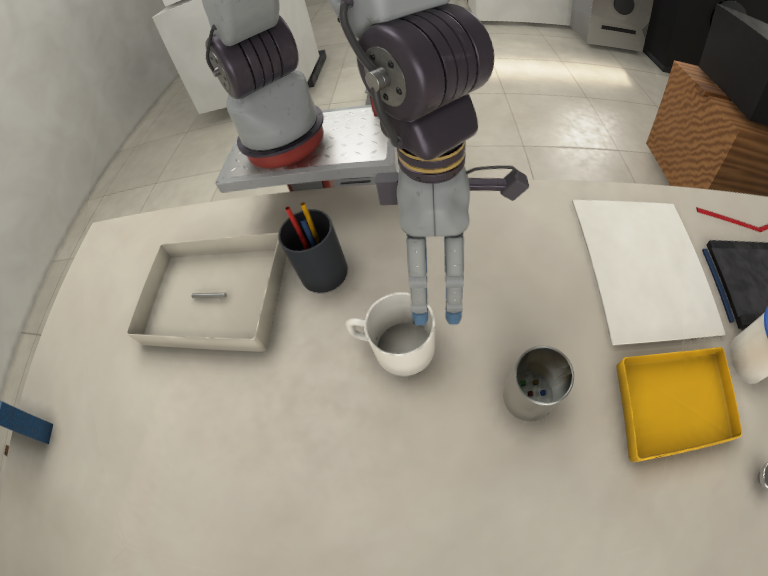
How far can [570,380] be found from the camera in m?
0.44

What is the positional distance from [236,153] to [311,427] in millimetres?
550

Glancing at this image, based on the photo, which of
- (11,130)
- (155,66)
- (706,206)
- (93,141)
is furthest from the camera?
(155,66)

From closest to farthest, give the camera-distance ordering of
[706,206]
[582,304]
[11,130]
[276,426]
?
[276,426] → [582,304] → [706,206] → [11,130]

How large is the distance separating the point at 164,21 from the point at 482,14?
2747 millimetres

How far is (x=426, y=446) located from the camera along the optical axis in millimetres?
507

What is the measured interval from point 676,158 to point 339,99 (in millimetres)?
2161

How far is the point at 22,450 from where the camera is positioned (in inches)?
21.78

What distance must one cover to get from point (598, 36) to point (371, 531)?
12.395 feet

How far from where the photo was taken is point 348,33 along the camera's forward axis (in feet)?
0.71

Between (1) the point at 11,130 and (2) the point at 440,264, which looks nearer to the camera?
(2) the point at 440,264

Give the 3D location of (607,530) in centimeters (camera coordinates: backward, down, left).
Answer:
(-39.5, 33.9, -31.2)

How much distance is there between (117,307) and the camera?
72.5cm

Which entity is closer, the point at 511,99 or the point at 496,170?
the point at 496,170

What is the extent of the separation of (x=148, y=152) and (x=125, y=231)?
2.29 meters

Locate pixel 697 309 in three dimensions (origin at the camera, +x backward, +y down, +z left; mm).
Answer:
(-533, 39, -572)

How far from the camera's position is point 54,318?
745mm

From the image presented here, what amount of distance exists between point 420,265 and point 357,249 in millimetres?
353

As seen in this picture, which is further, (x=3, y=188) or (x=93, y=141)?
(x=93, y=141)

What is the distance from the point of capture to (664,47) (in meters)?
2.22

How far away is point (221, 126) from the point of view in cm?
252.3

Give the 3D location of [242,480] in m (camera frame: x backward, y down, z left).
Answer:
(-0.507, 0.295, 0.217)

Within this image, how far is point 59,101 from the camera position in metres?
1.95
